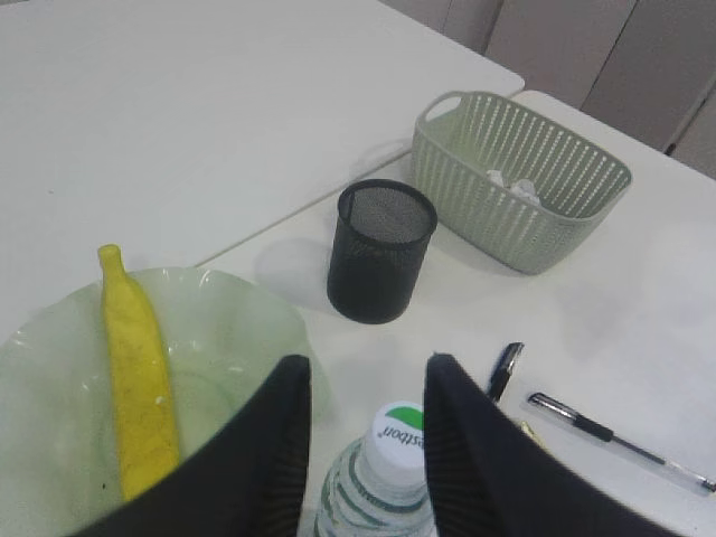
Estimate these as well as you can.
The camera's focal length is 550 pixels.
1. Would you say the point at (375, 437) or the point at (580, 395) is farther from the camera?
the point at (580, 395)
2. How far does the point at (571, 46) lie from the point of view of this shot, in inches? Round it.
72 inches
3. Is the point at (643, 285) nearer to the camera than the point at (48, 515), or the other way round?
the point at (48, 515)
